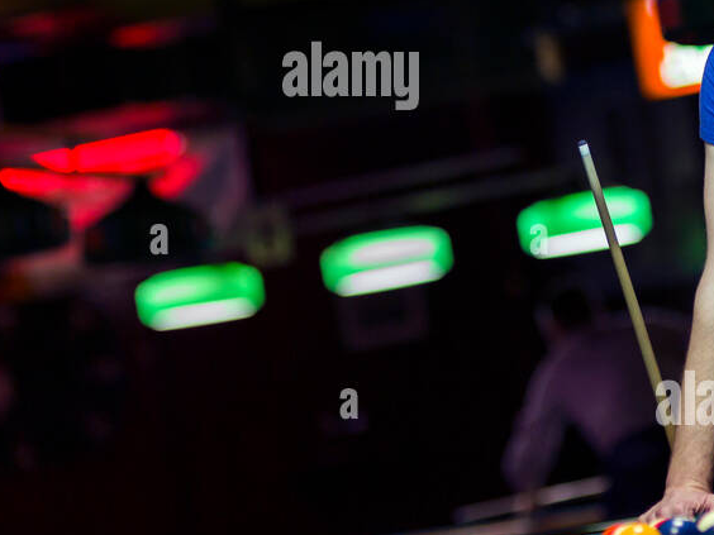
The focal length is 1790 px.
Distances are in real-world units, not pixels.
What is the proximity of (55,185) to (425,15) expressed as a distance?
114 inches

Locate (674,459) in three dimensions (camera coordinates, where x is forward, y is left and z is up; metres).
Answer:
(2.85, -0.50, -0.30)

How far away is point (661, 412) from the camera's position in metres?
3.05

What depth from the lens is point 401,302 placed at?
11.4m

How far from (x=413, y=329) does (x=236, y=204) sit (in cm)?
142

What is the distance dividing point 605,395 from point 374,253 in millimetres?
2915

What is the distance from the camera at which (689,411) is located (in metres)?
2.83

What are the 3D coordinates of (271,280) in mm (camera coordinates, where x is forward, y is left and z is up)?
(11426, 545, -79)

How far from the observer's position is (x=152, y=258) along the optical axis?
7.08m

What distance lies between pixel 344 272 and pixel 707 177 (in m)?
7.34

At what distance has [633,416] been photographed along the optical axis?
293 inches

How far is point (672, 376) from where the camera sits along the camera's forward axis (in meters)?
7.62

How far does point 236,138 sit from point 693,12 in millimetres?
6096

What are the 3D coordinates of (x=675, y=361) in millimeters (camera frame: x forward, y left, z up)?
(7503, -1327, -388)

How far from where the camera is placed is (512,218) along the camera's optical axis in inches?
441

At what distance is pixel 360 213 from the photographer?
10357 millimetres

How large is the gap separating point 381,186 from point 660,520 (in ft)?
27.8

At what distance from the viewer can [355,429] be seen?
37.5ft
